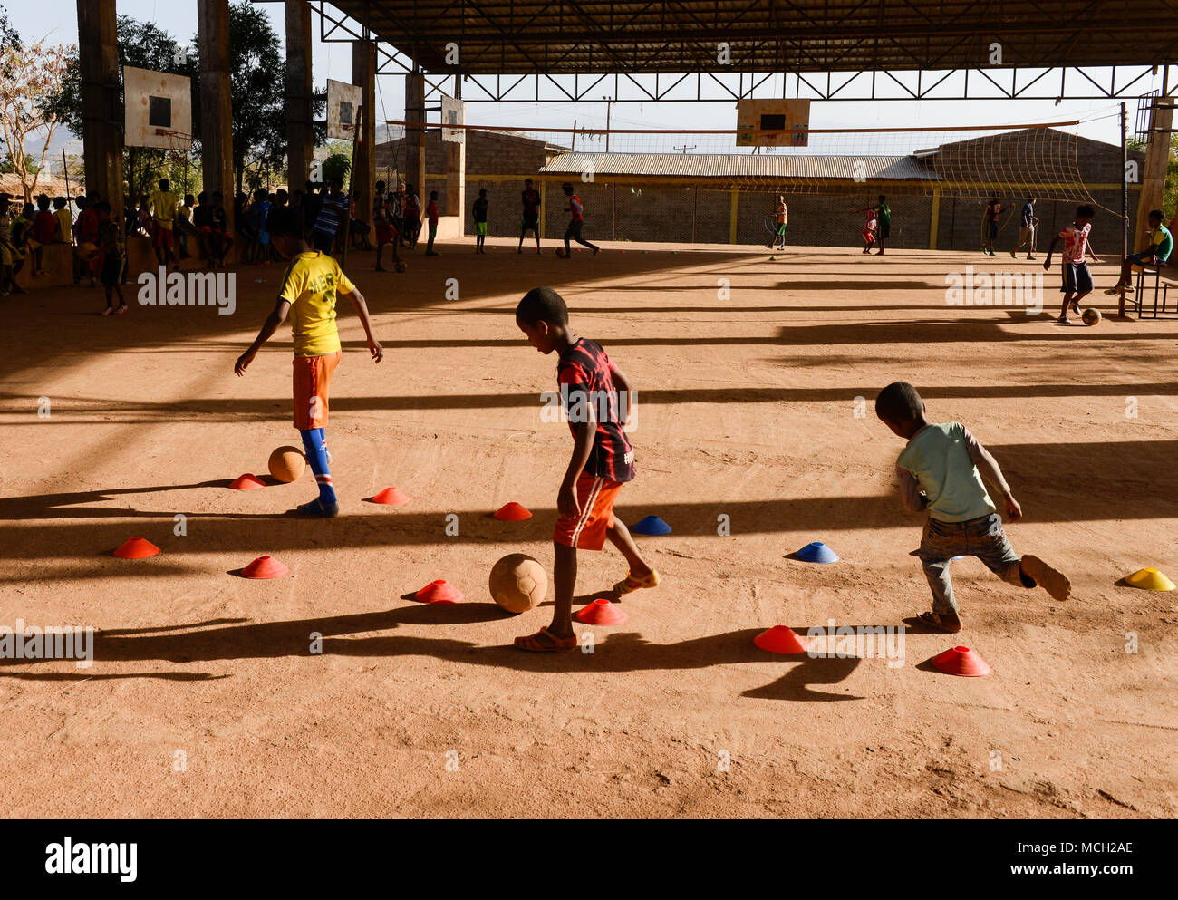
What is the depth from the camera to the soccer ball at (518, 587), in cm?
514.1
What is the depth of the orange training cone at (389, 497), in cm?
695.5
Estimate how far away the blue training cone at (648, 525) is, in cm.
647.3
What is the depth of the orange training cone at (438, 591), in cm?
531.2
